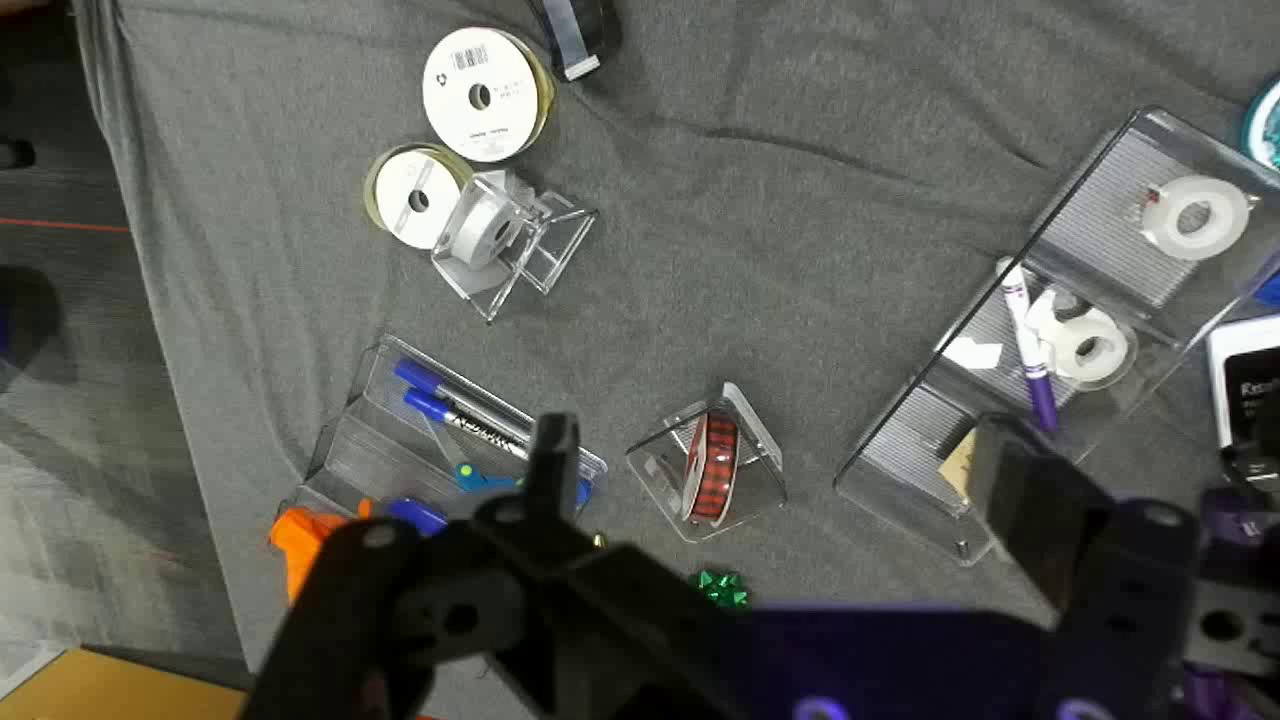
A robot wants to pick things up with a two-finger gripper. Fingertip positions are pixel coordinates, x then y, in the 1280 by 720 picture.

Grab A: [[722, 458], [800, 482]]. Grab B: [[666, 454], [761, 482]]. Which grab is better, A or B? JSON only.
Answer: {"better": "B", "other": "finger_hits_object"}

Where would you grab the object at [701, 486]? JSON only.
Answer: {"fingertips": [[679, 463], [746, 481]]}

